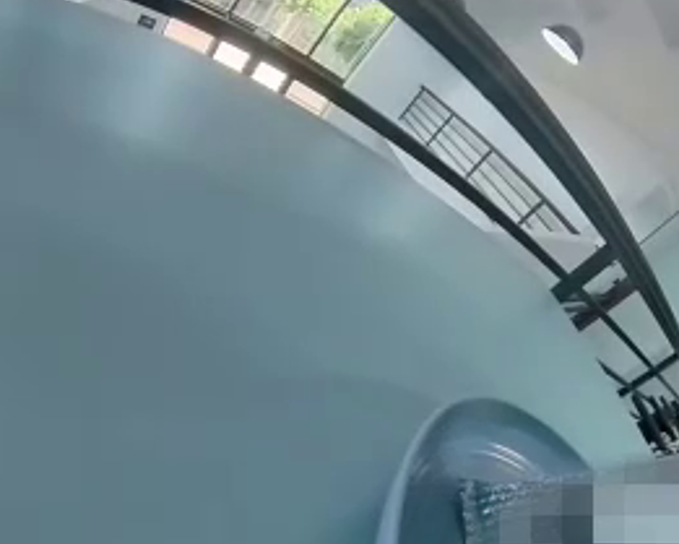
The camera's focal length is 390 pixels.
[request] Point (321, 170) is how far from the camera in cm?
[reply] Approximately 43.2 cm.
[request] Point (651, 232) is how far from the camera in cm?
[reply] Approximately 441.2 cm.
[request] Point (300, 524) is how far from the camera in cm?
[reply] Approximately 12.1 cm.
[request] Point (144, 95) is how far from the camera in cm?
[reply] Approximately 32.4 cm.
